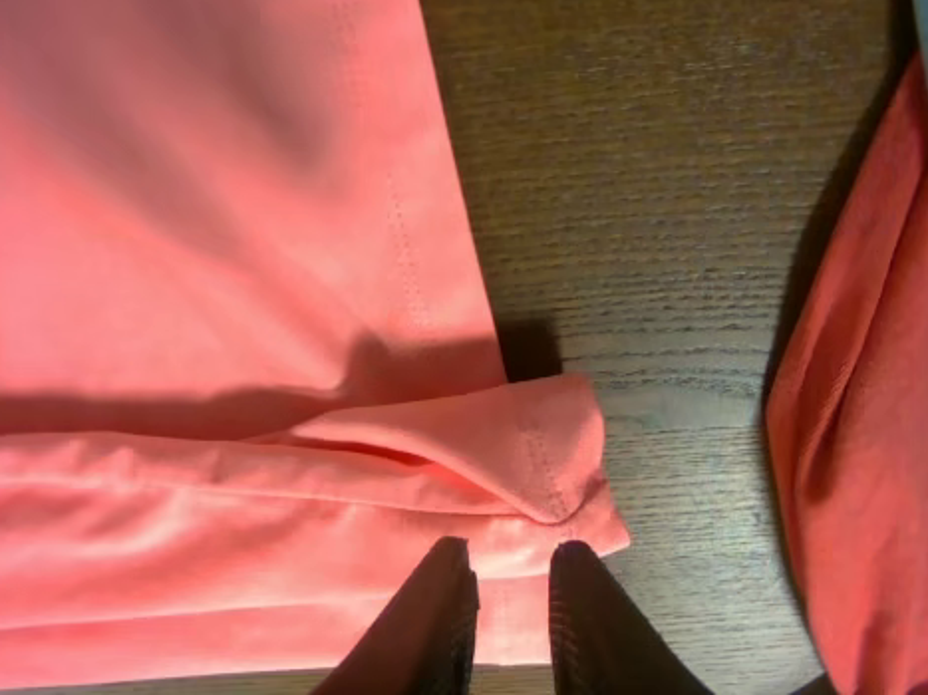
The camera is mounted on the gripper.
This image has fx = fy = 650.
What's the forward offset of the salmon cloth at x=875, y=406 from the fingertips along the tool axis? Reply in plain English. It's 6 centimetres.
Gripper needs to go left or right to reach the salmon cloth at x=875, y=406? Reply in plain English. It's right for the salmon cloth at x=875, y=406.
